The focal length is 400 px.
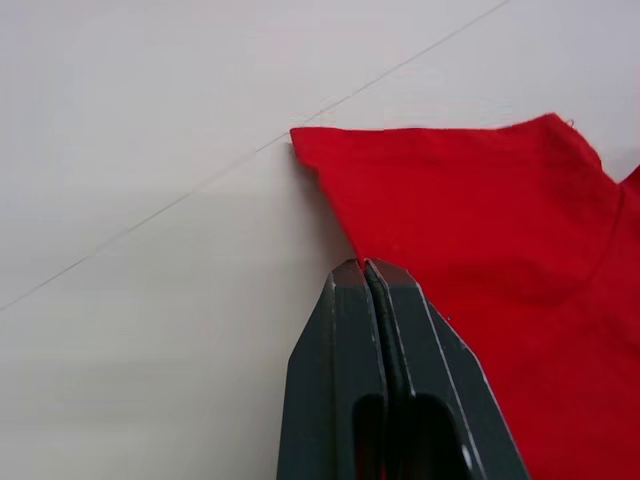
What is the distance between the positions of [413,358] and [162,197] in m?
0.128

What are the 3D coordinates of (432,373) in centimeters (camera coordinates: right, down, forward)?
(1.6, 2.0, 5.7)

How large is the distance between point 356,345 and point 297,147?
11.3 centimetres

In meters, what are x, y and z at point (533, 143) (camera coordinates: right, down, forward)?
(0.080, -0.036, 0.146)

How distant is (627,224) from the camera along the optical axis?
0.424 feet

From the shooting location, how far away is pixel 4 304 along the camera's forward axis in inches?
5.02

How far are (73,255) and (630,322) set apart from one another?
0.180 m

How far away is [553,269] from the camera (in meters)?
0.116

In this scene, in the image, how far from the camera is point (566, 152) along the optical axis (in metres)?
0.142

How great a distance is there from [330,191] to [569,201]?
0.083 meters

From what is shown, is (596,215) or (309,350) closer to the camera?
(309,350)

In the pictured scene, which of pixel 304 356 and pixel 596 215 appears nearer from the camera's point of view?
pixel 304 356

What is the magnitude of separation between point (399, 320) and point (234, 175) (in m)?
0.113

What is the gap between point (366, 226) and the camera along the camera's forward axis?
0.118 meters

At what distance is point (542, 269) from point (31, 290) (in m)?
0.164

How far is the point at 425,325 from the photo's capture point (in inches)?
2.55

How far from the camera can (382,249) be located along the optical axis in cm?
11.3

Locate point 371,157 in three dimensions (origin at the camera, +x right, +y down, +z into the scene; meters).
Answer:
(0.018, -0.029, 0.138)

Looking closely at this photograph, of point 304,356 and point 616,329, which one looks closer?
point 304,356

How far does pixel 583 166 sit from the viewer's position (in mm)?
138

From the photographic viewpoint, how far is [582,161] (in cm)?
13.9
